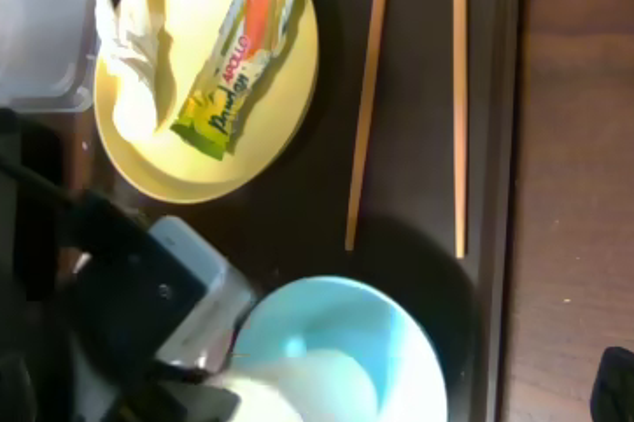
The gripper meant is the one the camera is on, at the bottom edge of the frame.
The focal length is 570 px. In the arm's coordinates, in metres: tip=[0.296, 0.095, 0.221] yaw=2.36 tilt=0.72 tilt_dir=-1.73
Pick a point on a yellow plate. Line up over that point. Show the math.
Yellow plate: pixel (270, 144)
Where the gripper would land: (502, 316)
Error right in the image ≈ -0.135 m
Error up in the image ≈ 0.102 m
Image right, in the arm's axes = (cos(yaw), sin(yaw)) = (cos(2.36), sin(2.36)) = (-0.710, 0.704)
Image up, in the arm's axes = (-sin(yaw), cos(yaw)) = (-0.704, -0.710)
Move = error right × image right + error up × image up = -0.135 × (-0.710, 0.704) + 0.102 × (-0.704, -0.710) = (0.024, -0.167) m
Target = tip + move = (0.296, 0.095) + (0.024, -0.167) = (0.320, -0.072) m
Distance to move = √(0.024² + (-0.167)²) = 0.169 m
Already lined up (within 0.02 m)? 0.169 ≥ 0.02, so no
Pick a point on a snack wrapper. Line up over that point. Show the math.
Snack wrapper: pixel (242, 65)
Where the gripper would land: (502, 316)
Error right in the image ≈ -0.156 m
Error up in the image ≈ 0.157 m
Image right, in the arm's axes = (cos(yaw), sin(yaw)) = (cos(2.36), sin(2.36)) = (-0.710, 0.704)
Image up, in the arm's axes = (-sin(yaw), cos(yaw)) = (-0.704, -0.710)
Move = error right × image right + error up × image up = -0.156 × (-0.710, 0.704) + 0.157 × (-0.704, -0.710) = (0.000, -0.221) m
Target = tip + move = (0.296, 0.095) + (0.000, -0.221) = (0.296, -0.126) m
Distance to move = √(0.000² + (-0.221)²) = 0.221 m
Already lined up (within 0.02 m)? 0.221 ≥ 0.02, so no
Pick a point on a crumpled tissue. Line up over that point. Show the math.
Crumpled tissue: pixel (135, 48)
Where the gripper would land: (502, 316)
Error right in the image ≈ -0.231 m
Error up in the image ≈ 0.175 m
Image right, in the arm's axes = (cos(yaw), sin(yaw)) = (cos(2.36), sin(2.36)) = (-0.710, 0.704)
Image up, in the arm's axes = (-sin(yaw), cos(yaw)) = (-0.704, -0.710)
Move = error right × image right + error up × image up = -0.231 × (-0.710, 0.704) + 0.175 × (-0.704, -0.710) = (0.041, -0.287) m
Target = tip + move = (0.296, 0.095) + (0.041, -0.287) = (0.337, -0.192) m
Distance to move = √(0.041² + (-0.287)²) = 0.290 m
Already lined up (within 0.02 m)? 0.290 ≥ 0.02, so no
